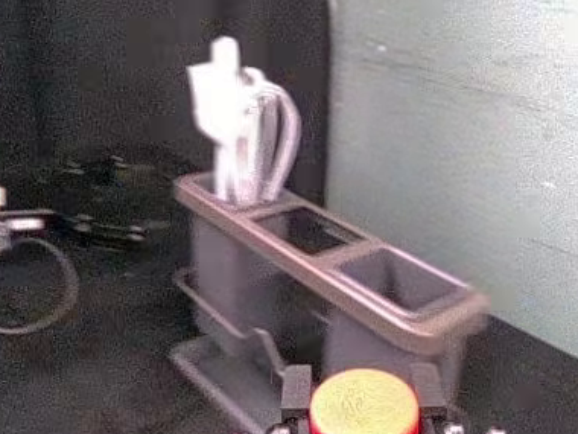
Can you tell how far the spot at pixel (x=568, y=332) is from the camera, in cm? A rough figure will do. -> About 86 cm from the camera.
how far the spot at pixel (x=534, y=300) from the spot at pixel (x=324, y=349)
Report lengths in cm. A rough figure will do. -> Around 49 cm.
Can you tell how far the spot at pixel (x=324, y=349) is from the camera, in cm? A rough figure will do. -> Looks like 53 cm.
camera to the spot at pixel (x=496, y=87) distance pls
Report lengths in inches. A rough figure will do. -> Roughly 33 in.
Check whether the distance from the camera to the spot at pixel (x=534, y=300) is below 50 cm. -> no
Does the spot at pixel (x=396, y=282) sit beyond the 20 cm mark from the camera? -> yes
